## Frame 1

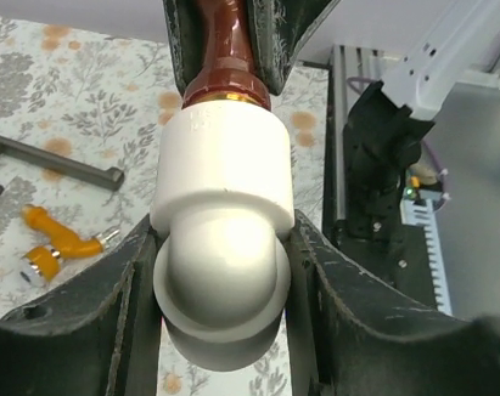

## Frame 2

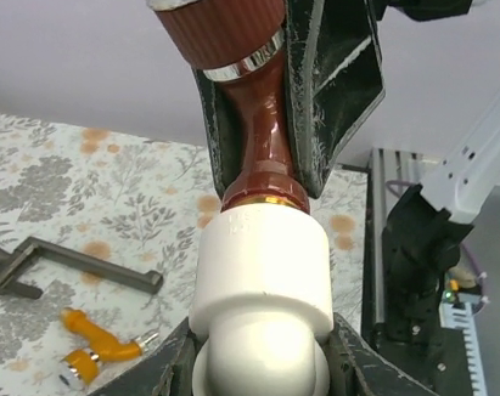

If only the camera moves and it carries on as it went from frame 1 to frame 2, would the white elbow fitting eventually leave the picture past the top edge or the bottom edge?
the bottom edge
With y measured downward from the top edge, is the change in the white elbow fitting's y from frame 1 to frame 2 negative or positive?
positive
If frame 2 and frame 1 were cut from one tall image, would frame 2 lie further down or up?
up
